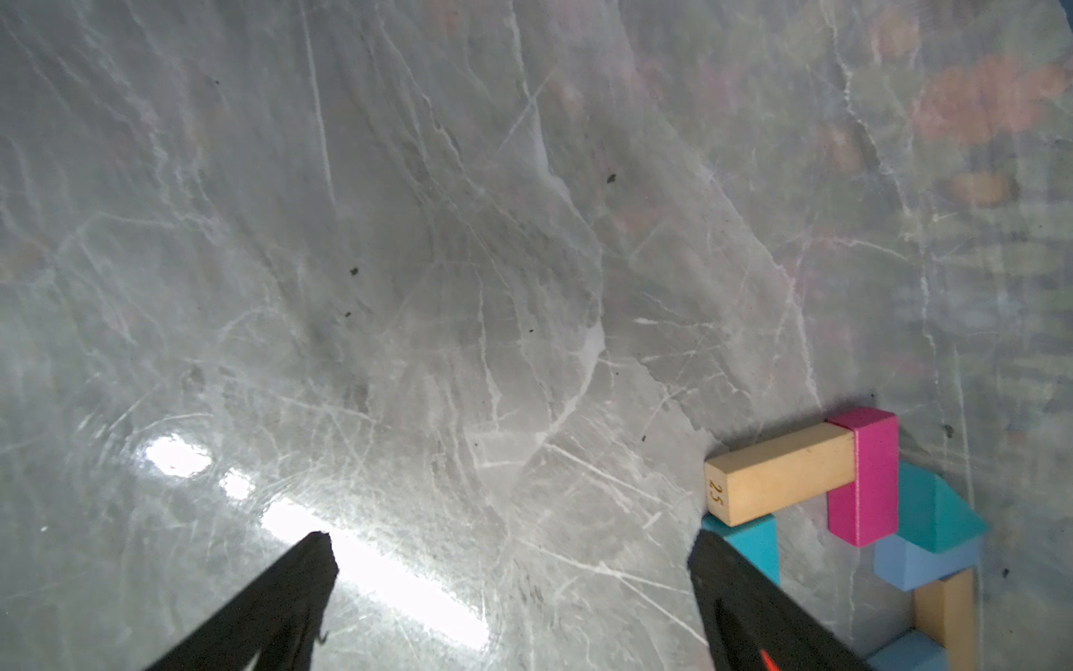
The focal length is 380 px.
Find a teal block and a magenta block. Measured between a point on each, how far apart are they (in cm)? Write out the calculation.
Teal block: at (940, 523), depth ~ 18.1 cm
Magenta block: at (862, 504), depth ~ 18.7 cm
Offset in the image plane ~ 3.3 cm
Depth offset = 18.7 - 18.1 = 0.6 cm
Straight-line distance = sqrt(offset in the image plane**2 + depth offset**2) = sqrt(3.3**2 + 0.6**2) = 3.4 cm
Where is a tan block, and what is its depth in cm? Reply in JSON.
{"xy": [761, 478], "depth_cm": 17.0}
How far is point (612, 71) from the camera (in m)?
0.148
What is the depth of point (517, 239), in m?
0.145
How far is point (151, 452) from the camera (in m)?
0.121
